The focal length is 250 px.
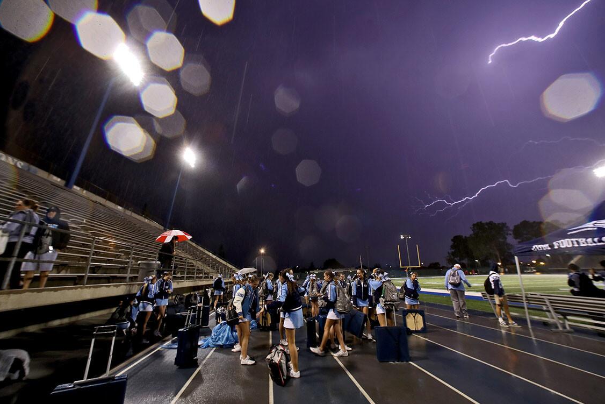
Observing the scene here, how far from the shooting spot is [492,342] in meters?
7.38

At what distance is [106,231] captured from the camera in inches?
535

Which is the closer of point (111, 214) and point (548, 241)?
point (548, 241)

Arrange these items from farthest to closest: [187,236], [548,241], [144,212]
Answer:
[144,212]
[187,236]
[548,241]

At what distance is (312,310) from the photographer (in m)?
13.3

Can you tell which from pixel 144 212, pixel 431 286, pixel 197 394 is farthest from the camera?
pixel 144 212

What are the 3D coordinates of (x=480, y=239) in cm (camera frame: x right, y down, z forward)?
(5480, 1147, 7632)

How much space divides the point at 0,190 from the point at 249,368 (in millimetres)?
12666

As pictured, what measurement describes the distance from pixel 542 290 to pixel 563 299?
1400cm

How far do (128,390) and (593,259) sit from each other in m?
49.3

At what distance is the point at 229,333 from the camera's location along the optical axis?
7896 mm

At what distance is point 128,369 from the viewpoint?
570 centimetres

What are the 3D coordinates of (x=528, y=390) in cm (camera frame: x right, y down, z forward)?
(399, 332, 444)

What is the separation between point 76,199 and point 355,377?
21.2 m

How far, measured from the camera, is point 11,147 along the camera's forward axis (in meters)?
18.2

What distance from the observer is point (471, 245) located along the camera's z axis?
77.5 m

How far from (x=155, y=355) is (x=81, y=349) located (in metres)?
2.18

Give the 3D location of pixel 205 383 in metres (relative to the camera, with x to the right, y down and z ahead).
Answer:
(-1.95, 3.65, 4.99)

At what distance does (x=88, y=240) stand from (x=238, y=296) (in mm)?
9963

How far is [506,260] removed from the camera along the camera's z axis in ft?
249

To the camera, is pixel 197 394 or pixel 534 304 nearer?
pixel 197 394

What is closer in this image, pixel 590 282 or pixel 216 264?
pixel 590 282

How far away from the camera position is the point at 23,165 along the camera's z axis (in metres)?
18.5
